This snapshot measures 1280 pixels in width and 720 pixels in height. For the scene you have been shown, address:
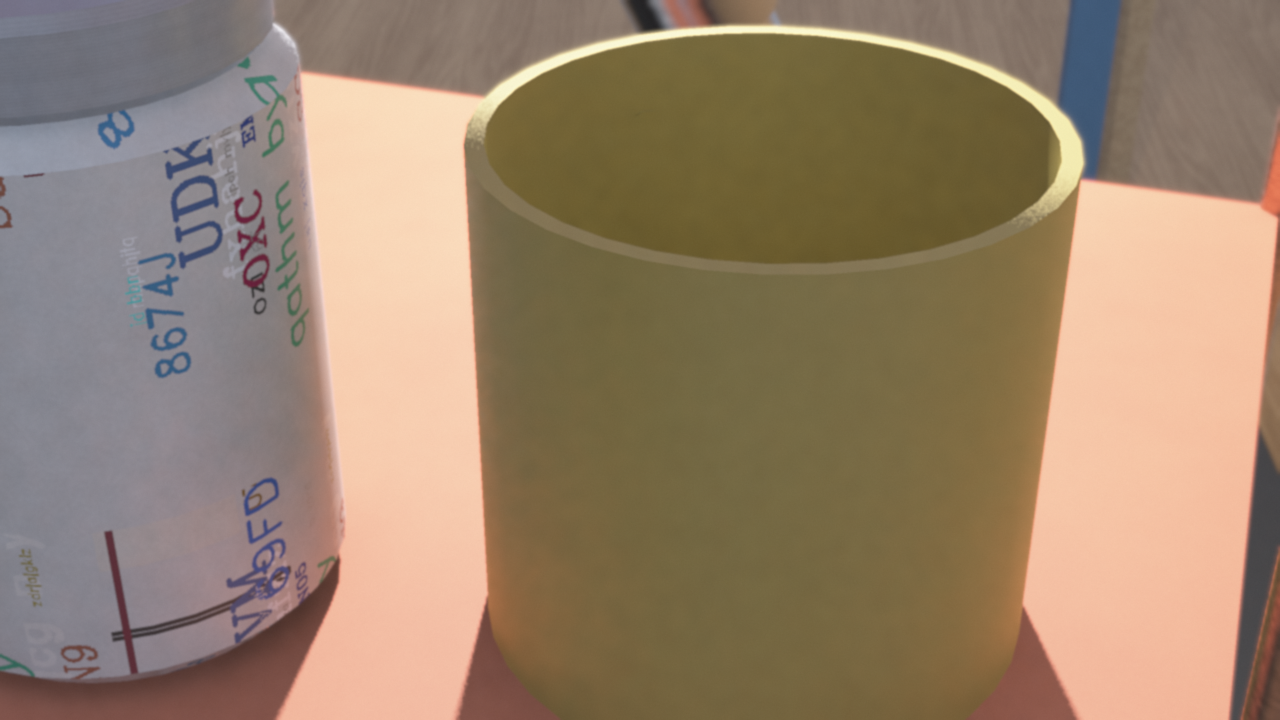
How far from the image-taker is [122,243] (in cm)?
24.6

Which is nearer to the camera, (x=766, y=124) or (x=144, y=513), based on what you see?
(x=144, y=513)

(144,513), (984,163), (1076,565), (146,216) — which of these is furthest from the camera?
(1076,565)

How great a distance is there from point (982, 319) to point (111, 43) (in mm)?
121

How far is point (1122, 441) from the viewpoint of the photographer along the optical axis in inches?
13.78

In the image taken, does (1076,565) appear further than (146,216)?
Yes

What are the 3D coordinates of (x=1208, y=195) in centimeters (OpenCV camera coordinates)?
(105.7, -30.6, 331.9)

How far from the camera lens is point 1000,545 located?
0.879ft

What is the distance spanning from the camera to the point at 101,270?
9.71 inches

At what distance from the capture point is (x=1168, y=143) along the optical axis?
11.567 ft

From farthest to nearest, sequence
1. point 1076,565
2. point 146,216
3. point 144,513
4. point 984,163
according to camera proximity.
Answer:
1. point 1076,565
2. point 984,163
3. point 144,513
4. point 146,216

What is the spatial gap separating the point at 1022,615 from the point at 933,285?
9.3 cm

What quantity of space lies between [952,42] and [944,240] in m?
3.826

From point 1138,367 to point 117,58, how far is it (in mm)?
225

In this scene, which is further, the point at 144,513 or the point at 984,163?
the point at 984,163

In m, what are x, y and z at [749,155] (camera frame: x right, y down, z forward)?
(0.019, -0.036, 0.313)

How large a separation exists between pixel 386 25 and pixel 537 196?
3923mm

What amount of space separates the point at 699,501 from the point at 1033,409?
5.3cm

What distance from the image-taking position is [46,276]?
24.5 cm

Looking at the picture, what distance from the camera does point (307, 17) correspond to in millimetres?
4152

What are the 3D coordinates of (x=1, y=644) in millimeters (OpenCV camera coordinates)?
(-100, 44, 279)

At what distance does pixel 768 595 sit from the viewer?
252mm

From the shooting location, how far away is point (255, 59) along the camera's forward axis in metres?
0.262
